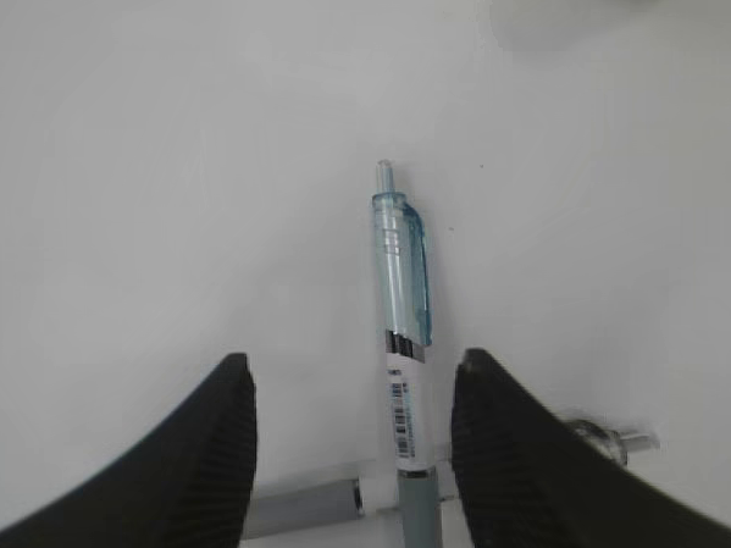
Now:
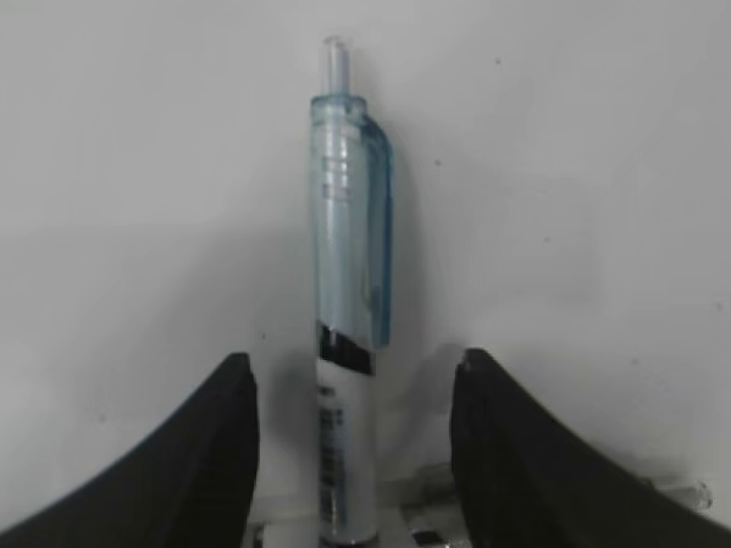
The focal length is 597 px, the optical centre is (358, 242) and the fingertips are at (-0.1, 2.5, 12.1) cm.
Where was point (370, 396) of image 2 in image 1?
[423, 375]
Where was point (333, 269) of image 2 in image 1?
[393, 295]
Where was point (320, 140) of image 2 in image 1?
[379, 220]
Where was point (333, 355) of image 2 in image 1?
[398, 349]
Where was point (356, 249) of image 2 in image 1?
[406, 283]
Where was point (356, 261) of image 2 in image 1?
[407, 291]
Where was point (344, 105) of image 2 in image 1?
[392, 198]
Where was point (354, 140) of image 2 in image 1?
[400, 218]
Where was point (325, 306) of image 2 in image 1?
[389, 319]
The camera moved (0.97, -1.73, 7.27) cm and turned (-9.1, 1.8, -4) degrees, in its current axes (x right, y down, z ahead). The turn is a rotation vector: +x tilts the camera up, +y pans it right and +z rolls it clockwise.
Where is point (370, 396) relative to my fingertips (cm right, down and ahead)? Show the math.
Match in image 1: (423, 375)
Lens distortion: small
Corrected for the turn = (423, 375) rotated by (9.1, -1.8, 4) degrees = (397, 281)
Parallax in y = 281 - 396 = -115 px
Pixels from centre = 281 - 242 = 39 px
Depth = (focal length × move down - pixels from centre × move ahead) / parallax = (597 × (-1.73) - 39 × 7.27) / (-115) = (-1032.81 - 283.53) / (-115) = -1316.34 / (-115) = 11.4 cm
Right of the camera = (x - centre x) × depth / focal length = (370 - 358) × 11.4 / 597 = 0.2 cm
Down from the camera = (y - centre y) × depth / focal length = (396 - 242) × 11.4 / 597 = 2.9 cm
From the fingertips = (right, down, depth) - fingertips = (0.2, 2.9, 11.4) - (-0.1, 2.5, 12.1) = (0.3, 0.4, -0.7) cm
Between the fingers? yes
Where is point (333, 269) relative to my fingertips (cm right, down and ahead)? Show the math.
Match in image 1: (393, 295)
Lens distortion: small
Corrected for the turn = (393, 295) rotated by (9.1, -1.8, 4) degrees = (374, 202)
Parallax in y = 202 - 269 = -67 px
Pixels from centre = 202 - 242 = -40 px
Depth = (focal length × move down - pixels from centre × move ahead) / parallax = (597 × (-1.73) - (-40) × 7.27) / (-67) = (-1032.81 - (-290.8)) / (-67) = -742.01 / (-67) = 11.1 cm
Right of the camera = (x - centre x) × depth / focal length = (333 - 358) × 11.1 / 597 = -0.5 cm
Down from the camera = (y - centre y) × depth / focal length = (269 - 242) × 11.1 / 597 = 0.5 cm
From the fingertips = (right, down, depth) - fingertips = (-0.5, 0.5, 11.1) - (-0.1, 2.5, 12.1) = (-0.4, -2.0, -1.0) cm
Between the fingers? no
